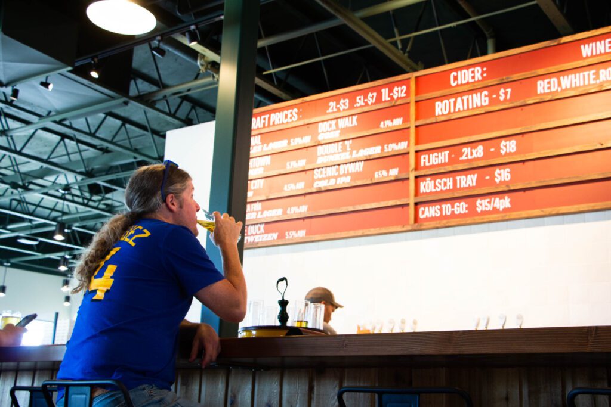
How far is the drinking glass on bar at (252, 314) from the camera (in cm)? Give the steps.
Opposite edges: (257, 299), (250, 326)
True span: about 11.2 cm
Apparent span = sqrt((257 - 250)^2 + (326 - 299)^2) = 28 px
Focal length: about 680 px
Distance = focal length * true span / apparent span = 680 * 11.2 / 28 = 272.0 cm
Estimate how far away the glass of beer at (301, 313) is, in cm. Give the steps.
Opposite edges: (302, 299), (300, 327)
True span: about 11.0 cm
Apparent span = sqrt((302 - 300)^2 + (327 - 299)^2) = 28 px
Distance = focal length * true span / apparent span = 680 * 11.0 / 28 = 267.1 cm
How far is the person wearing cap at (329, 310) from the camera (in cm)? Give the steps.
Opposite edges: (310, 289), (336, 333)
True span: about 38.2 cm
Apparent span = sqrt((336 - 310)^2 + (333 - 289)^2) = 51 px
Distance = focal length * true span / apparent span = 680 * 38.2 / 51 = 509.3 cm
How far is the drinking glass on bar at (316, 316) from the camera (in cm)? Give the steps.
Opposite edges: (315, 303), (314, 328)
True span: about 10.4 cm
Apparent span = sqrt((315 - 314)^2 + (328 - 303)^2) = 25 px
Distance = focal length * true span / apparent span = 680 * 10.4 / 25 = 282.9 cm
